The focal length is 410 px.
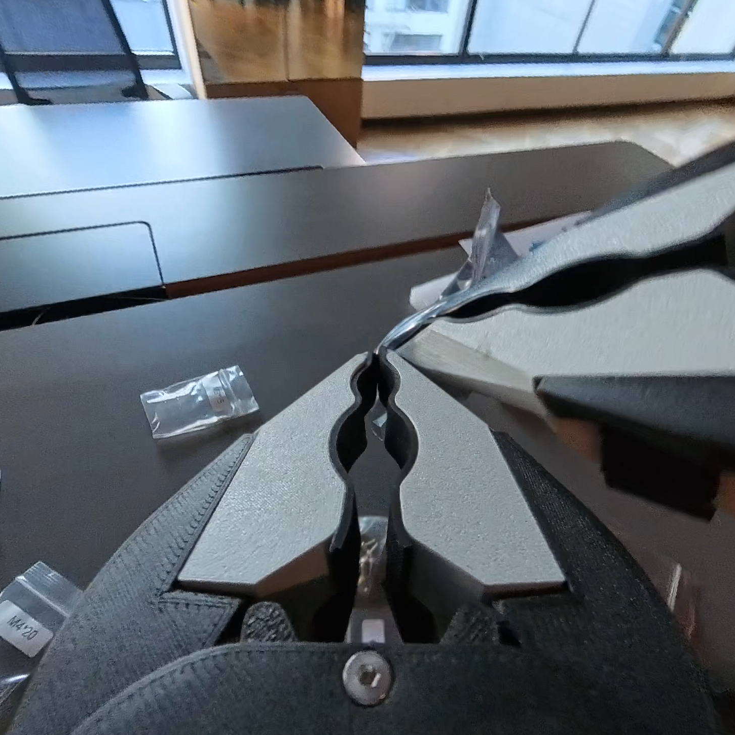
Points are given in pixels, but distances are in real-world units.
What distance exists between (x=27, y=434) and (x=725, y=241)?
1.044 feet

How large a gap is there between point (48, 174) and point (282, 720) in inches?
60.15

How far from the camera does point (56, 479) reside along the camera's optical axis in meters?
0.223

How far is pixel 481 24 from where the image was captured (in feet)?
11.093

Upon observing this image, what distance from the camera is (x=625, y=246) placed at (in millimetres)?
101

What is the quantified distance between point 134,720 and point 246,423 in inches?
8.51

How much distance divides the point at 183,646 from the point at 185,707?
0.034 feet

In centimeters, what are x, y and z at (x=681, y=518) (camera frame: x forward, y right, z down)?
(23.3, 19.2, 9.4)

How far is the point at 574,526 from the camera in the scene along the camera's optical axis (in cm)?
7.0

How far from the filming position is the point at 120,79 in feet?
5.914

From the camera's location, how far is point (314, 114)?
5.407 ft

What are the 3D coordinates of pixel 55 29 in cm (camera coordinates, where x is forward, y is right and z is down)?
(164.7, -113.4, -122.4)

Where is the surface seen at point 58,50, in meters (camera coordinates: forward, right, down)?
(1.666, -1.143, -1.163)

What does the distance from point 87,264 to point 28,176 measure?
1.151 m

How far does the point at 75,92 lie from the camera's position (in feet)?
5.679

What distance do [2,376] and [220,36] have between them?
2654 mm

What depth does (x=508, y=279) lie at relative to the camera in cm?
12.1

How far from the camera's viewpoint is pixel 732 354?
0.070 m
